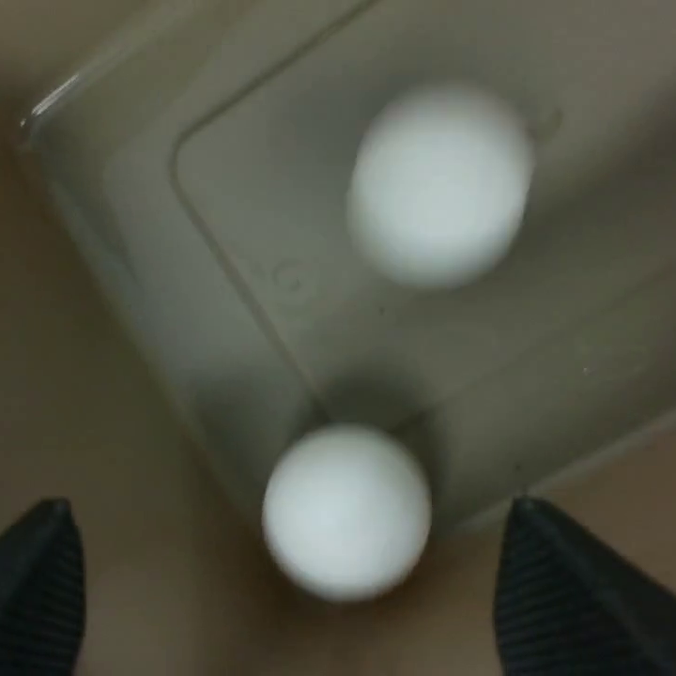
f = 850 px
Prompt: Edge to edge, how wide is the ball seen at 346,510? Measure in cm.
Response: 4.8

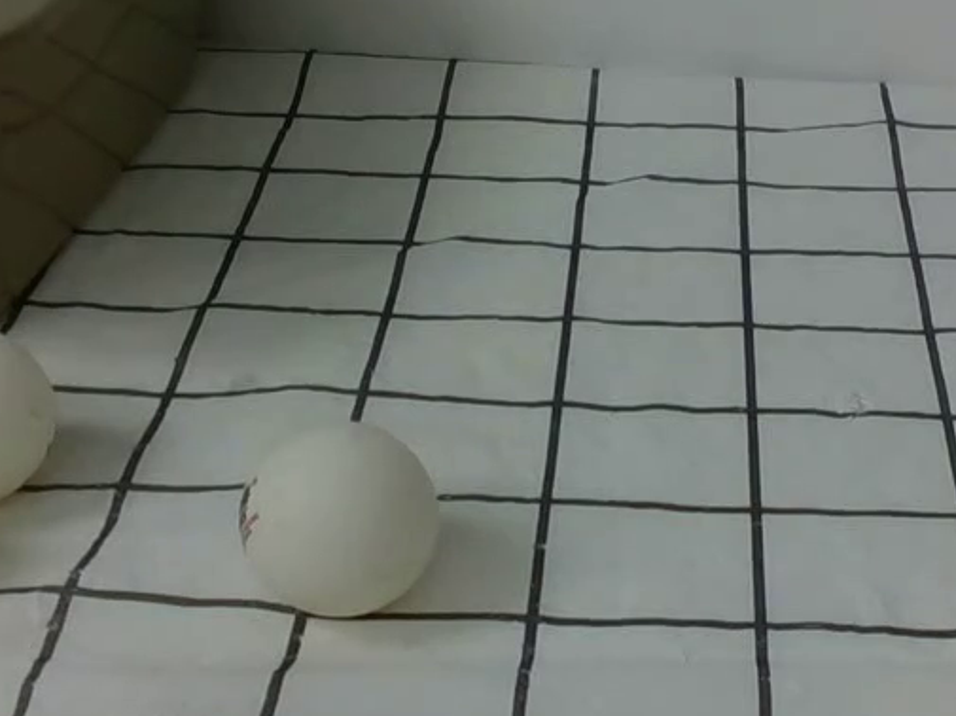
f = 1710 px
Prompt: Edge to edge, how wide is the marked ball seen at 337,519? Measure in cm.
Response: 4.0

